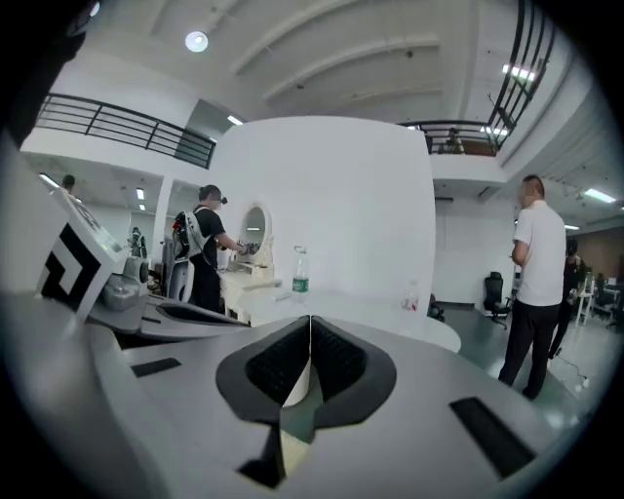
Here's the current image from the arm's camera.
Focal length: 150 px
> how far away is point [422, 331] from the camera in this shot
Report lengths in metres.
about 0.490 metres
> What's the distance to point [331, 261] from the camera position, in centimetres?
about 111.4 centimetres
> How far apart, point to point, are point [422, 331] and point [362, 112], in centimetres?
about 594.0 centimetres
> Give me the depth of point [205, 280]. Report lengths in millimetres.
about 1065 millimetres
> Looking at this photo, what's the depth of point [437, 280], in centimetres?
about 262.5 centimetres
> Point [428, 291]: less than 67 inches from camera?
yep
